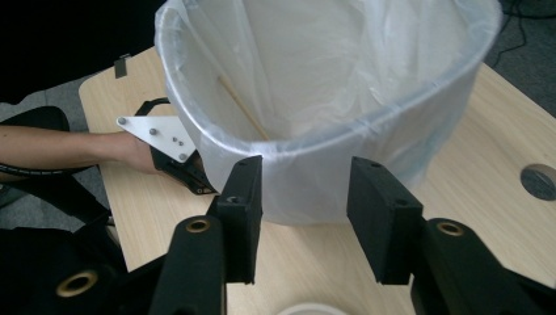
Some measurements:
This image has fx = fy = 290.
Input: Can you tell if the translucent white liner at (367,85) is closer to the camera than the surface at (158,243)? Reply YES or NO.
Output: YES
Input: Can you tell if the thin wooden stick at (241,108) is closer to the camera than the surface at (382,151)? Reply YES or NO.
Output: NO
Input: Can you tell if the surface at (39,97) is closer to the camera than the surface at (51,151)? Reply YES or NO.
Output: NO
